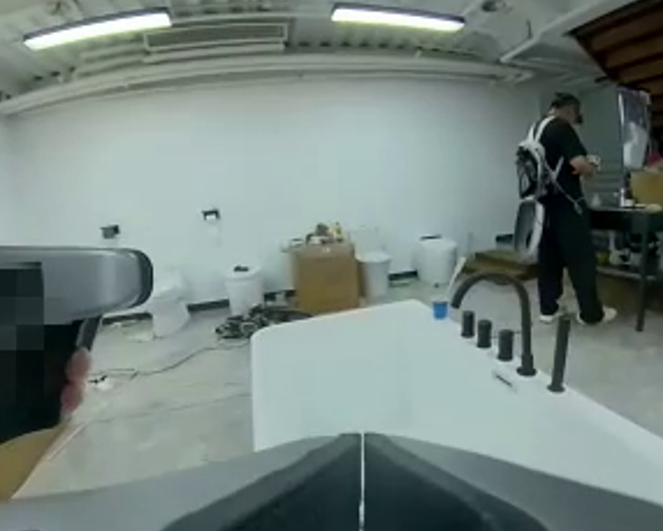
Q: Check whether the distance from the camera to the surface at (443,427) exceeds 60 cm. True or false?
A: True
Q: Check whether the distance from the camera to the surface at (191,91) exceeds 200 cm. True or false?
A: True
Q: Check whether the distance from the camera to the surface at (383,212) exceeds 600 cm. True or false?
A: False
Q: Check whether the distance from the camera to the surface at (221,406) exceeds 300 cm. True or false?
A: False
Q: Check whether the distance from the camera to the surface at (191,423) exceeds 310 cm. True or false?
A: False
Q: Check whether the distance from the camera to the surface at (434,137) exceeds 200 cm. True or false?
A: True
